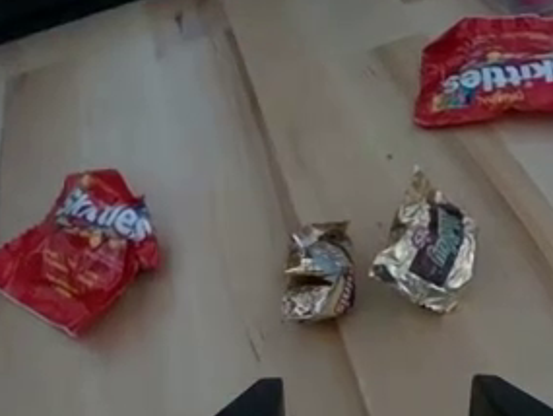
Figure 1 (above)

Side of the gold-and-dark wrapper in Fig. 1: right.
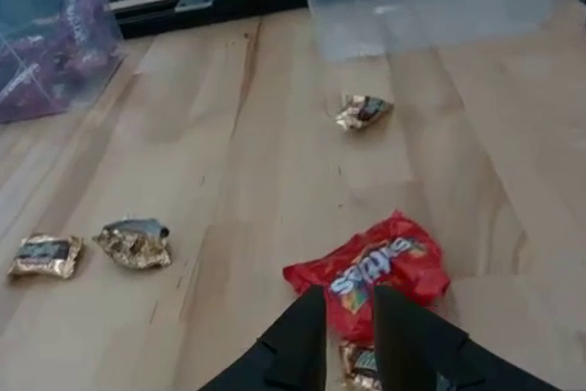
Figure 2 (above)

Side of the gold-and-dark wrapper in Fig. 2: left.
